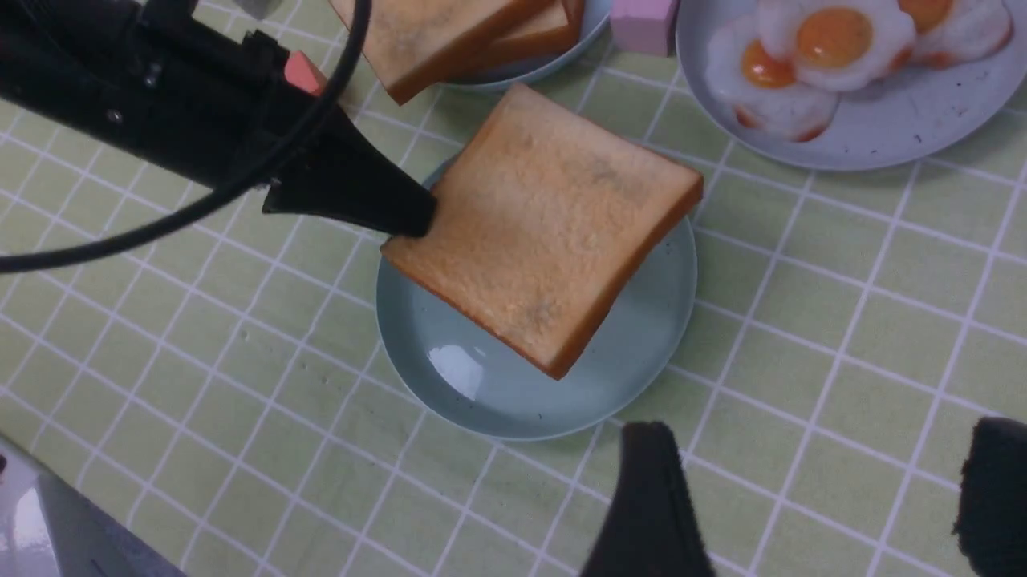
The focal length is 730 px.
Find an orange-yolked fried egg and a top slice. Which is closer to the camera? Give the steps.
Orange-yolked fried egg: pixel (782, 106), depth ≈ 41.1 cm
Top slice: pixel (562, 199), depth ≈ 35.0 cm
Comparison: 35.0 < 41.1
Answer: top slice
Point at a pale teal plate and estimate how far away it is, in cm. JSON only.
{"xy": [468, 377], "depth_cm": 41.8}
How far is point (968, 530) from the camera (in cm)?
10.9
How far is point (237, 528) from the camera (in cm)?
42.9
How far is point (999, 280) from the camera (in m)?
0.363
